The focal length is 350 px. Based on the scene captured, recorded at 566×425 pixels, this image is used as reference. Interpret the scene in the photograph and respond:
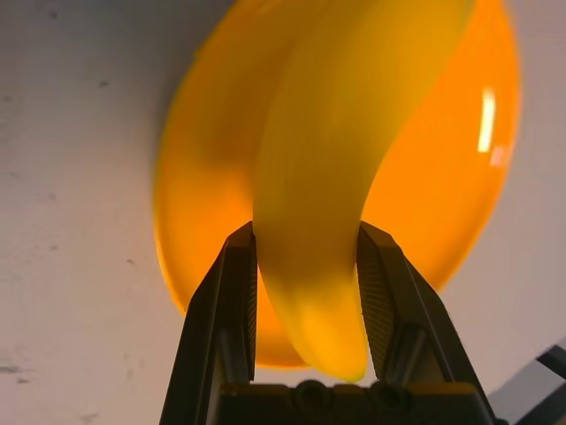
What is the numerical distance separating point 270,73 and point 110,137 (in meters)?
0.063

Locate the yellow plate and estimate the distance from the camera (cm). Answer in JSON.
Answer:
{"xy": [441, 178], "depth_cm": 19.8}

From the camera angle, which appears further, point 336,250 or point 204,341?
point 336,250

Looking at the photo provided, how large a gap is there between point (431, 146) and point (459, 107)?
0.082 feet

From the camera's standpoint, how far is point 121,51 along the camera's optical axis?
0.113 metres

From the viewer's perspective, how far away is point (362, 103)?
0.299ft

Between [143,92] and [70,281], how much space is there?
3.09 inches

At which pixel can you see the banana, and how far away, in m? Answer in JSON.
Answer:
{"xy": [322, 178], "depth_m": 0.096}

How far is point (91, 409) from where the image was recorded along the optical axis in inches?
6.50

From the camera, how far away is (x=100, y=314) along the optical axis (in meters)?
0.147

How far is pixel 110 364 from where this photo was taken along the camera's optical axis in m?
0.160

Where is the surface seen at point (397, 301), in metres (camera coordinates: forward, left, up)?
(0.083, -0.028, -0.021)

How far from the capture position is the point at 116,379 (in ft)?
0.538

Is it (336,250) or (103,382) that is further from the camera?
(103,382)

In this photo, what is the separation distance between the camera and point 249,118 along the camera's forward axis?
0.444ft

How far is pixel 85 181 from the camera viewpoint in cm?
12.4

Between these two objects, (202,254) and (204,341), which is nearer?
(204,341)

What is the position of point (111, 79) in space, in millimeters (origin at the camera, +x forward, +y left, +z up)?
(115, 55, 44)

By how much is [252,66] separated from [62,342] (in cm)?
13.6
